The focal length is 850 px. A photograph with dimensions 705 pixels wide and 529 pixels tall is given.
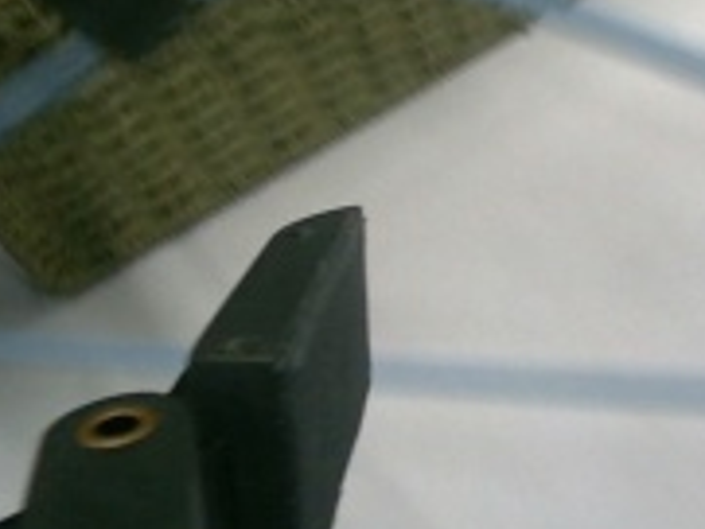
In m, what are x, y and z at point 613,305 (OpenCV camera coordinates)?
(0.093, 0.015, 0.291)

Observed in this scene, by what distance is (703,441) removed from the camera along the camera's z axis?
0.825ft

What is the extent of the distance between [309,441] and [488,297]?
0.240 meters

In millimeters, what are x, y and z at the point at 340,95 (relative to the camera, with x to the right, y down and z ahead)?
(-4, -74, 375)

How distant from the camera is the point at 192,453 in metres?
0.068

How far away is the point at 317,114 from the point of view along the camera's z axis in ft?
1.230

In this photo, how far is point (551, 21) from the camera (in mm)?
395

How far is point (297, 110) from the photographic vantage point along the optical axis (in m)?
0.370

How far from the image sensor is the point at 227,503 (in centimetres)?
7.5

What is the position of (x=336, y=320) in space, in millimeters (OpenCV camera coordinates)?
(-1, 6, 89)

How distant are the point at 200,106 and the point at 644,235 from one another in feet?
0.601

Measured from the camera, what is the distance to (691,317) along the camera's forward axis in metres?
0.278

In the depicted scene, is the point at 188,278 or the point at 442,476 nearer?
the point at 442,476

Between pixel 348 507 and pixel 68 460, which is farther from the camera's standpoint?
pixel 348 507

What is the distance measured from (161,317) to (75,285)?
0.043 meters

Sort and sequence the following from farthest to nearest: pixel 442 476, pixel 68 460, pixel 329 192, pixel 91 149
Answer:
pixel 329 192
pixel 91 149
pixel 442 476
pixel 68 460

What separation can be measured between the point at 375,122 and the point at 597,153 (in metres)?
0.106

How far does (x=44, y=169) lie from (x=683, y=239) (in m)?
0.242

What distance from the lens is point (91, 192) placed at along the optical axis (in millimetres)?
355

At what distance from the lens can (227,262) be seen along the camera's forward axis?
364 mm

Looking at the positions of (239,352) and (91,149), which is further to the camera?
(91,149)

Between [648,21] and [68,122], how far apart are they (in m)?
0.252

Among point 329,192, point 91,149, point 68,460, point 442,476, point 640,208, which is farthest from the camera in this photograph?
point 329,192
